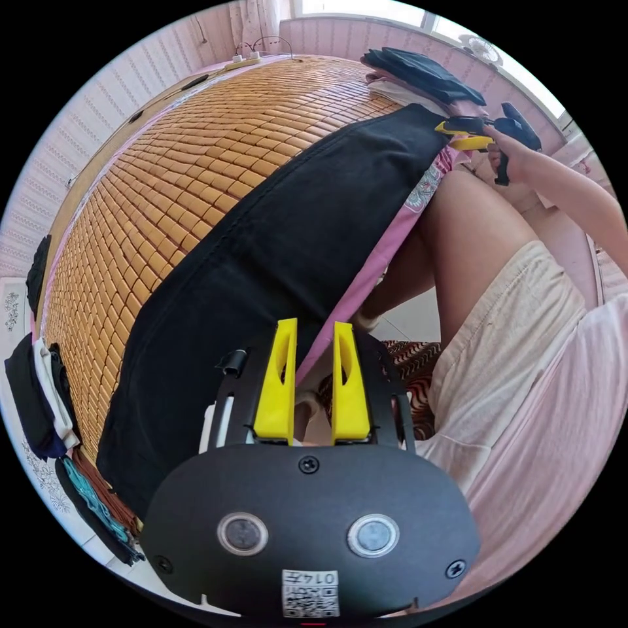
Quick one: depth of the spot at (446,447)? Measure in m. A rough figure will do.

Estimated at 0.13 m.

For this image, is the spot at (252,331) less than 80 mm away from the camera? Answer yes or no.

No.

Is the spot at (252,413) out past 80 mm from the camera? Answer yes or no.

No.

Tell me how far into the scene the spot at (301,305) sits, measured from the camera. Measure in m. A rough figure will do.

It's 0.18 m away.

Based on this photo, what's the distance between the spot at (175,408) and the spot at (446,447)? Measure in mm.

It comes to 296 mm.

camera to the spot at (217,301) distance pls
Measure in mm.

174 mm or so.

